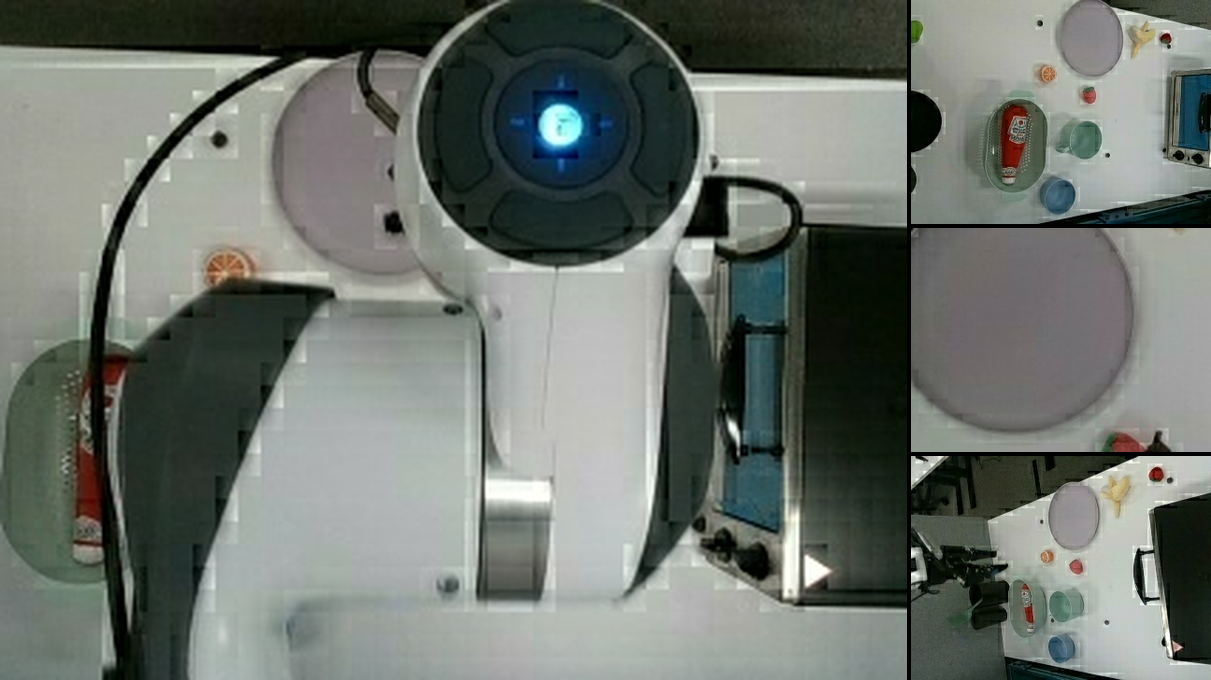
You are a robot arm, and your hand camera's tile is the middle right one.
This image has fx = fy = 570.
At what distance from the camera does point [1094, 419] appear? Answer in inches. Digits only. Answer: 22.7
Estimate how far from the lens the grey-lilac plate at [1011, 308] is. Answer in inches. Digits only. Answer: 22.8
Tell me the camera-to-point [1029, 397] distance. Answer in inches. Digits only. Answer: 22.6
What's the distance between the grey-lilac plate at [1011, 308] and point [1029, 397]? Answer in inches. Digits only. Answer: 3.6
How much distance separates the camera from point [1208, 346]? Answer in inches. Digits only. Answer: 22.4
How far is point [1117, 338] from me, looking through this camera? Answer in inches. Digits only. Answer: 22.5
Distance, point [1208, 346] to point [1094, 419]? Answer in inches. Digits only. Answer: 5.5
